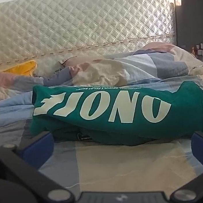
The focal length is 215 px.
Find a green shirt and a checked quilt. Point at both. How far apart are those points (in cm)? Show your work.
Green shirt: pixel (122, 112), depth ≈ 44.3 cm
Checked quilt: pixel (125, 163), depth ≈ 43.0 cm
Offset across the image ≈ 10.8 cm
Depth offset = 44.3 - 43.0 = 1.3 cm
Distance = sqrt(offset across the image^2 + depth offset^2) = sqrt(10.8^2 + 1.3^2) = 10.9 cm
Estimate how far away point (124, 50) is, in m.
1.364
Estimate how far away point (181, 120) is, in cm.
39.0
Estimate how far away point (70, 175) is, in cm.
40.0
